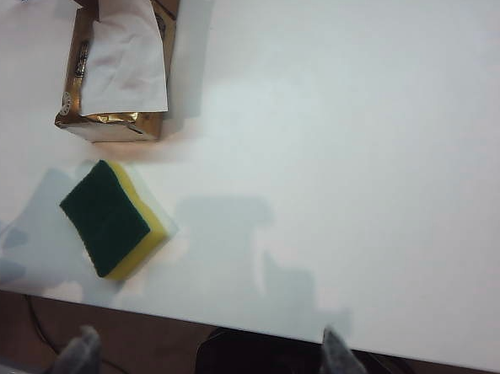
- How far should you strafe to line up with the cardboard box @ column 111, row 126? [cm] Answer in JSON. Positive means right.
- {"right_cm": -13.3}
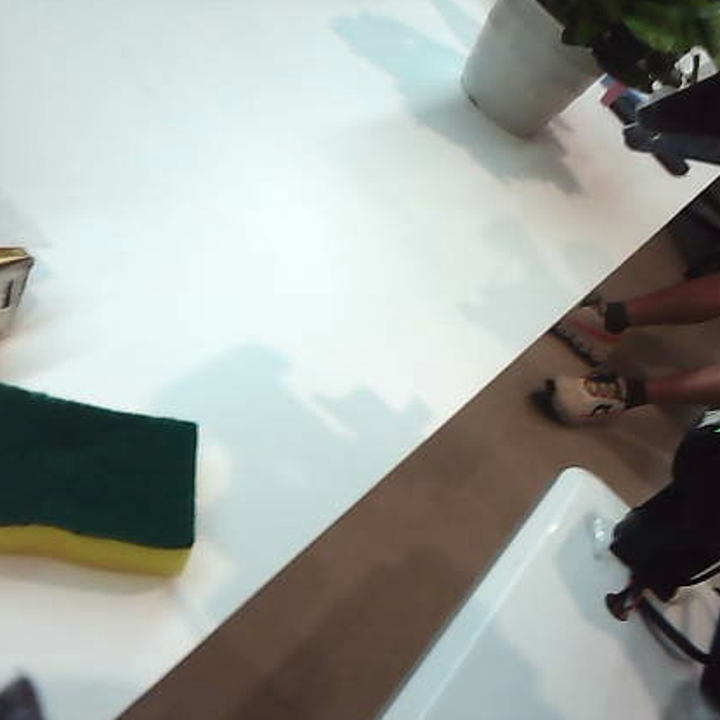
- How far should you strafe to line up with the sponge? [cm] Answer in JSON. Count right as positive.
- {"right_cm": -15.0}
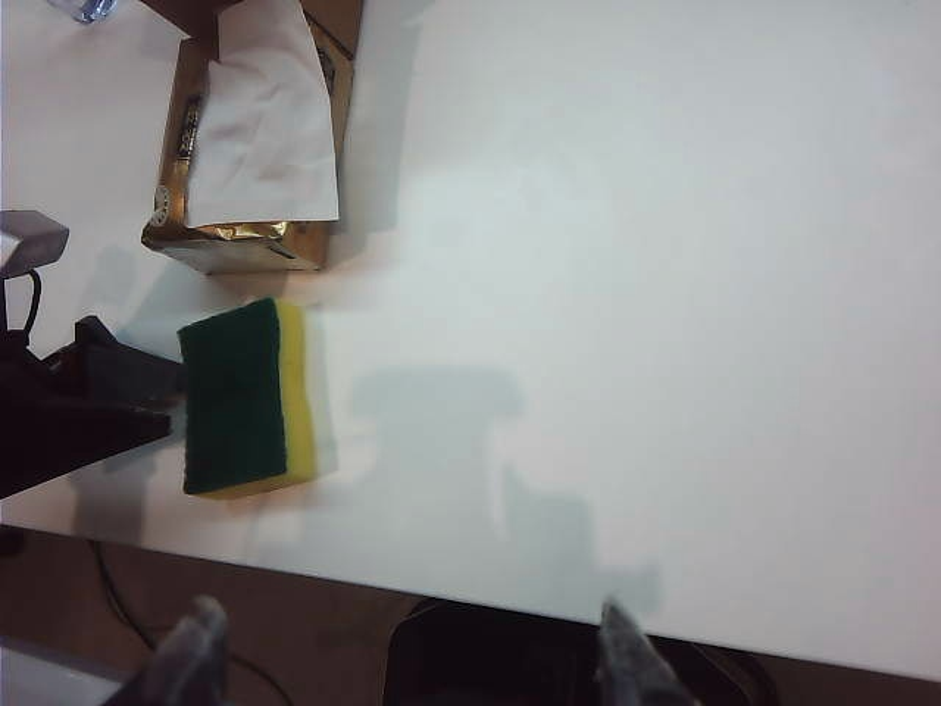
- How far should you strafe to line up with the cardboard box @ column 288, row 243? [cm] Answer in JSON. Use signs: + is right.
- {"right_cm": -10.3}
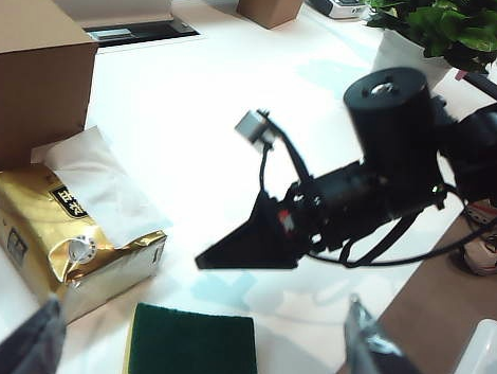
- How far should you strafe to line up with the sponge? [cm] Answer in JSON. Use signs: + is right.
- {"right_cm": -5.3}
